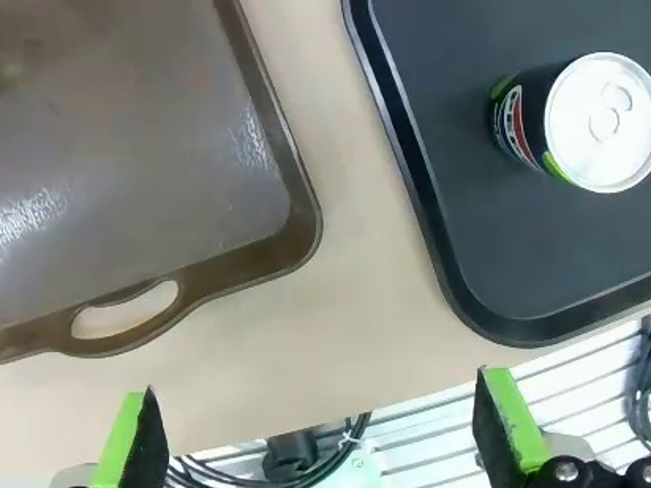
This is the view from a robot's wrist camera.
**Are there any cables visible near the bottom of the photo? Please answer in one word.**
Yes

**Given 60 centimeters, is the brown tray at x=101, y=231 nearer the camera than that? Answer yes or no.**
yes

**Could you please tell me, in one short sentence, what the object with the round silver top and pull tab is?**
It is a drink can.

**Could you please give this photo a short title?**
Robot gripper above a tabletop

